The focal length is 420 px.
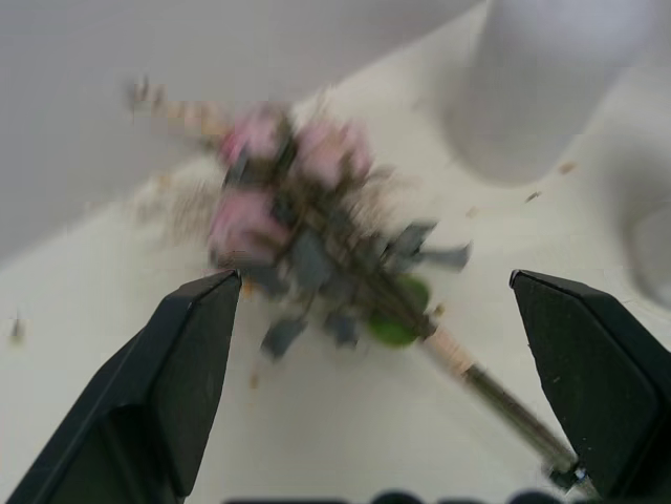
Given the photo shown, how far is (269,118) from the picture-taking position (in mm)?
191

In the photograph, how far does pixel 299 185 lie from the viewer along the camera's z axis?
0.680ft

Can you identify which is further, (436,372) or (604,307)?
(436,372)

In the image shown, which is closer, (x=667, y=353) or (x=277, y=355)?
(x=667, y=353)

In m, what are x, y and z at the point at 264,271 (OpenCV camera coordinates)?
(-0.034, 0.008, 0.195)

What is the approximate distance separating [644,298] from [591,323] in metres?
0.200

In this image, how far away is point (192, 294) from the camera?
0.078 meters

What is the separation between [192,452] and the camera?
71 mm

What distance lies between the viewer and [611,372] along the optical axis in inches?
2.64

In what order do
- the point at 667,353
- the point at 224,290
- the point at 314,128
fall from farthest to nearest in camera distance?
the point at 314,128, the point at 224,290, the point at 667,353

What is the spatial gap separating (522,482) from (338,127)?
0.192 m

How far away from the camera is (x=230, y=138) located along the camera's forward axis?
194 mm

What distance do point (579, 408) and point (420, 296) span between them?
14.2 cm

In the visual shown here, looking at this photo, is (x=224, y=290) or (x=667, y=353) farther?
(x=224, y=290)

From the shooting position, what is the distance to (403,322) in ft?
0.665

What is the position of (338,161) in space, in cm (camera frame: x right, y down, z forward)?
(0.1, -4.6, 20.2)

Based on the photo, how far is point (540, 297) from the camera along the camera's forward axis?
0.091 metres

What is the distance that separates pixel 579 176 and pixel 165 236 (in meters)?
0.272

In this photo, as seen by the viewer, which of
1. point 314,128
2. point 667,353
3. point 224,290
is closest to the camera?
point 667,353

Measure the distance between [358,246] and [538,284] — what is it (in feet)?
0.437

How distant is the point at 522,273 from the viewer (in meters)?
0.102

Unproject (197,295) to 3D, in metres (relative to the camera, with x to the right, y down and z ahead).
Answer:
(-0.026, 0.008, 0.078)

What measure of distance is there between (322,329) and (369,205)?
0.282 ft
